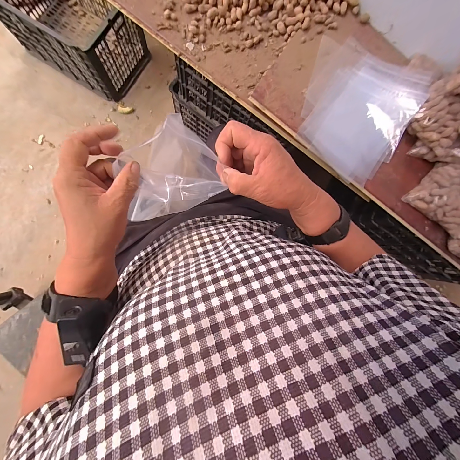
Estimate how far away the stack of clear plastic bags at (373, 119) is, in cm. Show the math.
Opposite edges: (393, 64), (342, 178)
Physical size: about 31.1 cm
Size in pixels = sqrt((393 - 342)^2 + (178 - 64)^2) = 125 px
Focal length: about 200 px
Distance = focal length * physical size / size in pixels = 200 * 31.1 / 125 = 49.8 cm
